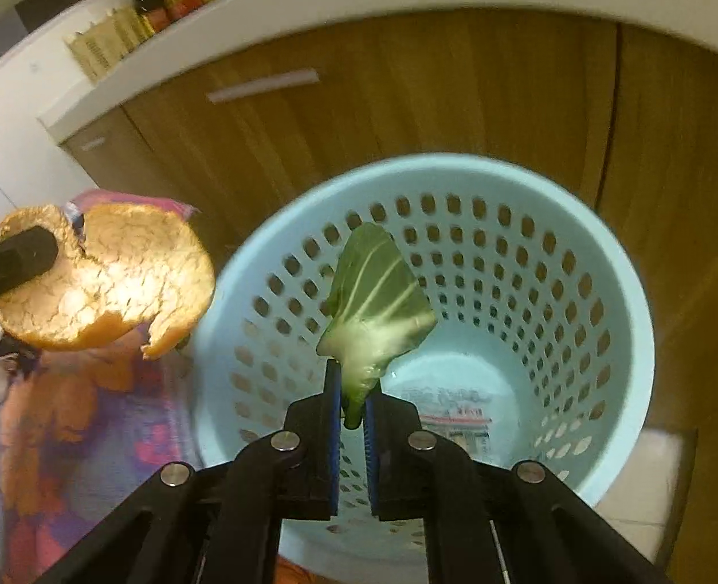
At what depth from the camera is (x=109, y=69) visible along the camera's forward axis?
55.2cm

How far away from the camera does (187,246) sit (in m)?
0.107

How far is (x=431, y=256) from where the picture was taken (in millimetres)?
316

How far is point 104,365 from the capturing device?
15.5cm

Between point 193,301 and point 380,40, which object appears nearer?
point 193,301

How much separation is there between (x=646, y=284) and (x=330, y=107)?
1.200ft

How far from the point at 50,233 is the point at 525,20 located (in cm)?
27.9

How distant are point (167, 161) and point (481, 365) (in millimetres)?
547

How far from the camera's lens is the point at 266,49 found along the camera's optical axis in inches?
9.90

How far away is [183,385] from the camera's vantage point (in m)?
0.180

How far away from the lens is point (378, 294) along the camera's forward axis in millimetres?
107

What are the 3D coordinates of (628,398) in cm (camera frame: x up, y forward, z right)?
(-4.9, 12.1, 12.3)

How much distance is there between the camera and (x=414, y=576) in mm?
109

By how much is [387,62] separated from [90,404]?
0.303 m

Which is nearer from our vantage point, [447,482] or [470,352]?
[447,482]

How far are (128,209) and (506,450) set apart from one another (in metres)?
0.381

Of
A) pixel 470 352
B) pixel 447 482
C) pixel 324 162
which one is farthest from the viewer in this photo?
pixel 470 352

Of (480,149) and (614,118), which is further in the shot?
(480,149)

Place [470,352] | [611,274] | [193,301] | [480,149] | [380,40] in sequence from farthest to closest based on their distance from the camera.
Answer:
[470,352] > [480,149] > [380,40] > [611,274] > [193,301]

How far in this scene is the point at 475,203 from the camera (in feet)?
0.832

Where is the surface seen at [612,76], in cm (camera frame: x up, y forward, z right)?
(14.3, 15.6, 17.1)

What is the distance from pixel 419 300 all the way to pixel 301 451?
0.192ft

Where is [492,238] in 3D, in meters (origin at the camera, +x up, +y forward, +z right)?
(0.043, 0.268, 0.107)
